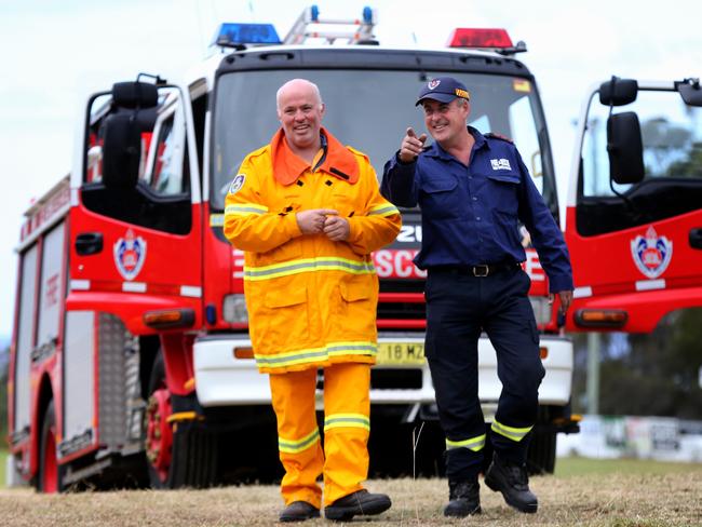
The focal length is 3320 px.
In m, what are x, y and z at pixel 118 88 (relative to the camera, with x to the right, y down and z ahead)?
(-1.39, -1.05, 19.89)

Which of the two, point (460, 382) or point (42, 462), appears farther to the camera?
point (42, 462)

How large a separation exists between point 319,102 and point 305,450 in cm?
154

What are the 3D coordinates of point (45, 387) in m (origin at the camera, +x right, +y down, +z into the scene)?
(-2.60, 1.05, 28.30)

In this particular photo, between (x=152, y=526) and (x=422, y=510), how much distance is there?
1.48 m

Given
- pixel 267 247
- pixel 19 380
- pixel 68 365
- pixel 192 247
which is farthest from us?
pixel 19 380

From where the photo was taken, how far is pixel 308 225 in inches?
558

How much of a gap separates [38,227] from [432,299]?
14.8 m

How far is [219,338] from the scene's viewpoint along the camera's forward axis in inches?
788

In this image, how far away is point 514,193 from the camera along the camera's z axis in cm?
1480

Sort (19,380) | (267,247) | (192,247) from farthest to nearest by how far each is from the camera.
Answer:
(19,380) > (192,247) > (267,247)

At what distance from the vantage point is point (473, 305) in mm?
14562

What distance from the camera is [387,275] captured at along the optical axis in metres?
20.3

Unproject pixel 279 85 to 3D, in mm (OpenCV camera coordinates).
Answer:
(-448, -1109, 20739)

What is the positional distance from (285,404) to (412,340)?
577 centimetres

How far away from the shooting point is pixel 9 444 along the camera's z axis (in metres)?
32.8

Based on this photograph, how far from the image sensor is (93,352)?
24.1m

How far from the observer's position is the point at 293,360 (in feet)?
47.1

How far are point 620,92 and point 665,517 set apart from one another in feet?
21.3

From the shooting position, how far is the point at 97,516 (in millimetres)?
15593

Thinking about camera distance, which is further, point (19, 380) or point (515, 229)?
point (19, 380)

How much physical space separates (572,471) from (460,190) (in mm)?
34159

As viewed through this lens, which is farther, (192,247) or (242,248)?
(192,247)
